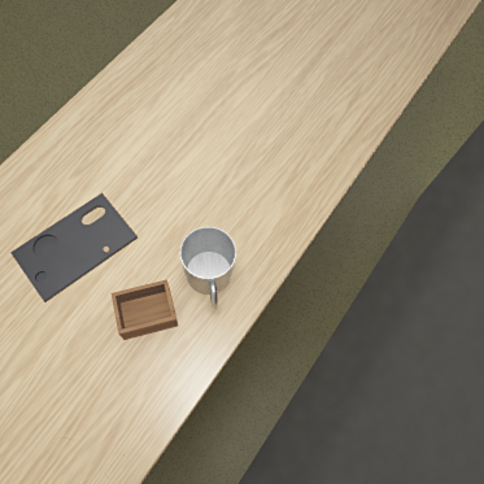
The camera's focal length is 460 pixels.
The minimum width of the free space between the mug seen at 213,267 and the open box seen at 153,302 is 3.0 centimeters.
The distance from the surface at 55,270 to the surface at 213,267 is 26.7 centimeters.
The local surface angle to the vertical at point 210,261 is 90°.
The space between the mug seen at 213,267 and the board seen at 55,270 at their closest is 10.1 centimeters.
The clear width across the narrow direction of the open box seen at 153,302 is 5.5 centimeters.
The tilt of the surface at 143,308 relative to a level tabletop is 0°.
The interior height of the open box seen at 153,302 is 4.1 centimeters.
